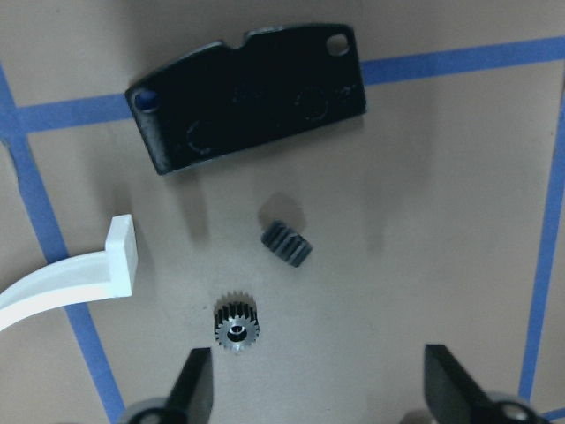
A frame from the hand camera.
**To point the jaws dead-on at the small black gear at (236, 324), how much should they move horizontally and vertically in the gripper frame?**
Before approaching the small black gear at (236, 324), the arm must first move 1.4 inches to the left and 0.0 inches up.

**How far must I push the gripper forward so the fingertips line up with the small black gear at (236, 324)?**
The axial distance from the jaws to the small black gear at (236, 324) is 1.4 inches.

